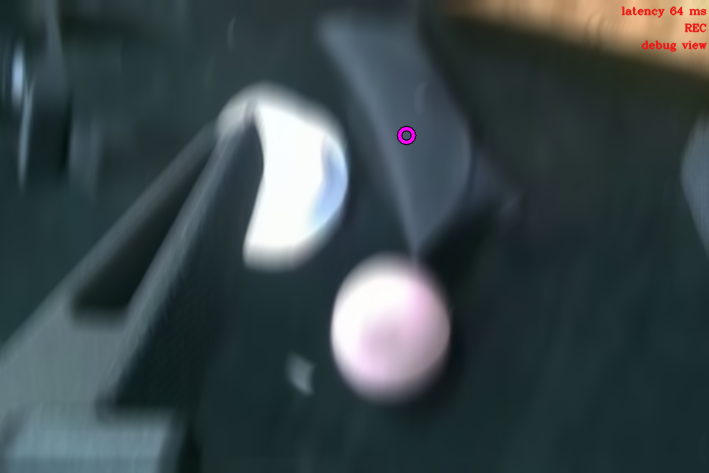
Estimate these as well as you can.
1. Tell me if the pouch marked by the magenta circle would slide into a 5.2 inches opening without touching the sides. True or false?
true
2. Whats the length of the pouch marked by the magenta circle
6.3 inches
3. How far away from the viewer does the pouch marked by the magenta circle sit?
13.6 inches
